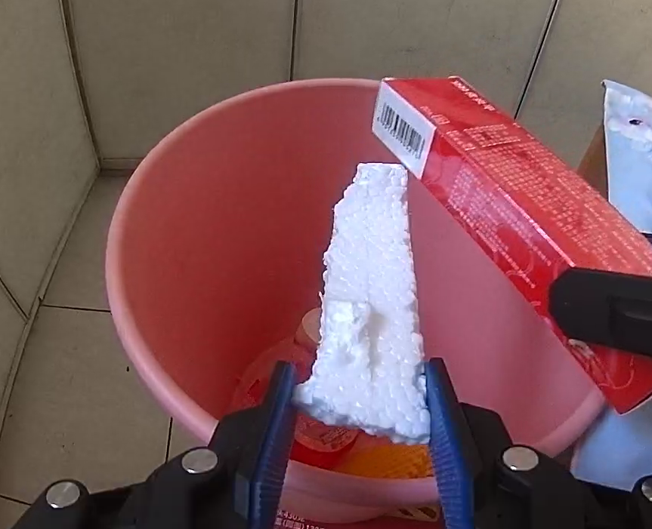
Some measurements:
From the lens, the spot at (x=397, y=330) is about 0.124 m away.
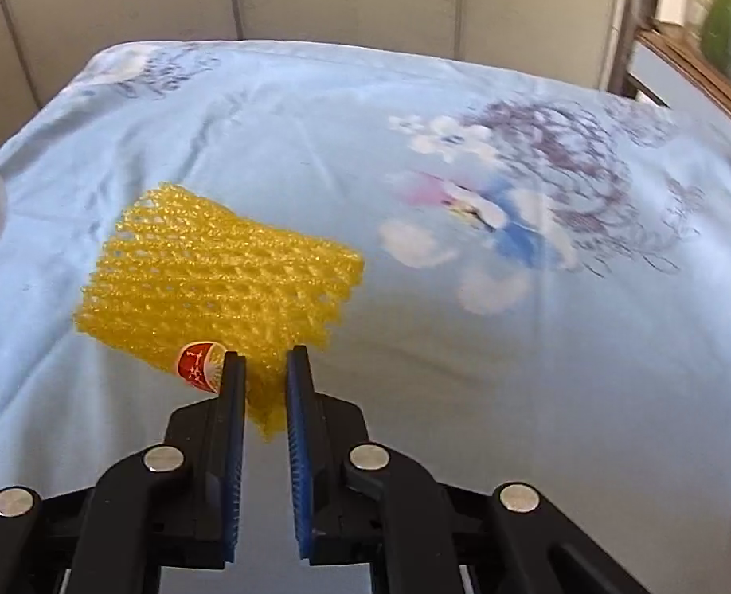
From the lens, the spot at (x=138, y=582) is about 0.050 m away.
